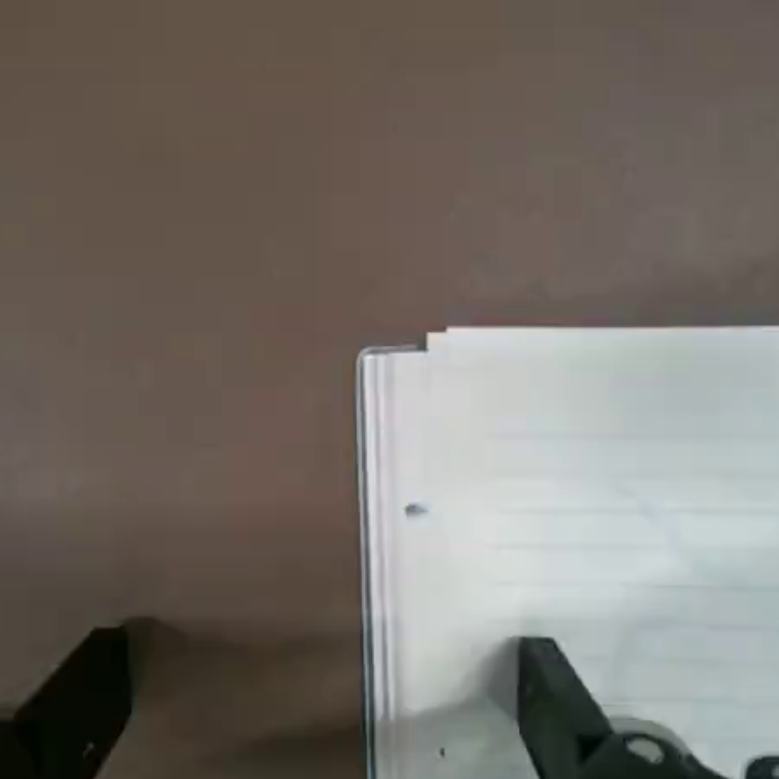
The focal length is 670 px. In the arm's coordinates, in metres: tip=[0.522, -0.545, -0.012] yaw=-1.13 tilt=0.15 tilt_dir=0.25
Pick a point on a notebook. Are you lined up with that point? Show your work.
Notebook: pixel (637, 521)
Going straight down, the gripper lands at: (327, 642)
Offset right in the image ≈ 0.066 m
Offset up in the image ≈ 0.030 m
Image right, in the arm's axes = (cos(yaw), sin(yaw)) = (cos(-1.13), sin(-1.13)) = (0.427, -0.904)
Image up, in the arm's axes = (-sin(yaw), cos(yaw)) = (0.904, 0.427)
Move = offset right * image right + offset up * image up = 0.066 * (0.427, -0.904) + 0.030 * (0.904, 0.427) = (0.055, -0.047) m
New position = tip + move = (0.522, -0.545) + (0.055, -0.047) = (0.577, -0.592) m
Length of the move = sqrt(0.055^2 + (-0.047)^2) = 0.072 m
Lined up (within 0.02 m)? 0.072 >= 0.02, so no
